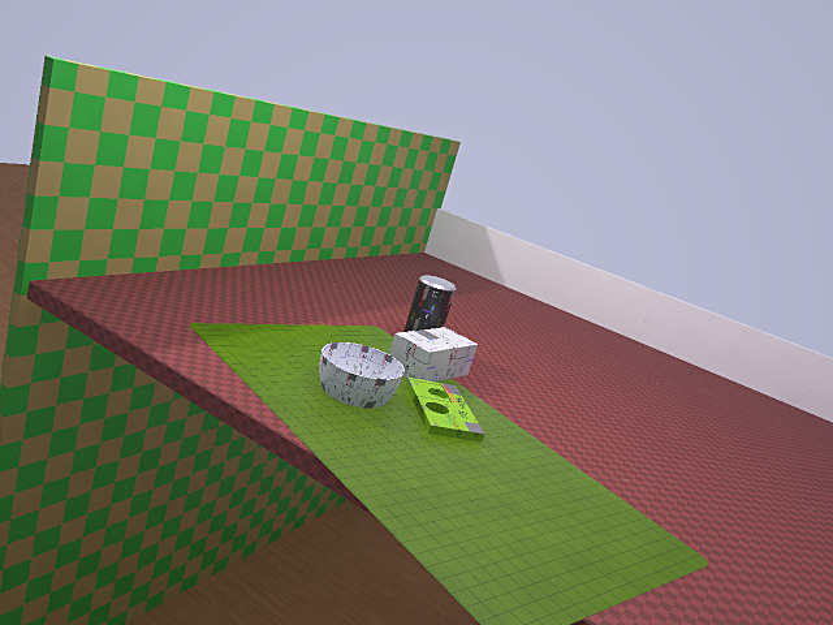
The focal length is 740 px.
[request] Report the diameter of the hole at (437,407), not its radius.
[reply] Roughly 3.5 centimeters.
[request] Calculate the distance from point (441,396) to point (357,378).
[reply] Roughly 18.0 centimeters.
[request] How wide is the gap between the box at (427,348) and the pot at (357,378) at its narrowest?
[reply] Roughly 6.7 centimeters.
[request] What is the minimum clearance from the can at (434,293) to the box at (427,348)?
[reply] Roughly 1.5 centimeters.
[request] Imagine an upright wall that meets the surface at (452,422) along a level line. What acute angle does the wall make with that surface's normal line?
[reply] Roughly 1°.
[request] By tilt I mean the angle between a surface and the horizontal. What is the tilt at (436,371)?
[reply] Roughly 90°.
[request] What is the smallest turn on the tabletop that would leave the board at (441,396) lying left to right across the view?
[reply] Roughly 77°.
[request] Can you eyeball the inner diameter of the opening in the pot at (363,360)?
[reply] Roughly 11.6 centimeters.
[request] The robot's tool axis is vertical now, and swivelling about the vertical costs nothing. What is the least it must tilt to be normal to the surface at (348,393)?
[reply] Roughly 73°.
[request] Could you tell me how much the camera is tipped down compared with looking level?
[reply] Roughly 16°.
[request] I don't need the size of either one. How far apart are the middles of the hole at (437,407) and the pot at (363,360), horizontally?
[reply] Roughly 11.8 centimeters.
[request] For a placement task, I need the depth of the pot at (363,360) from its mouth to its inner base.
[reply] Roughly 4.2 centimeters.
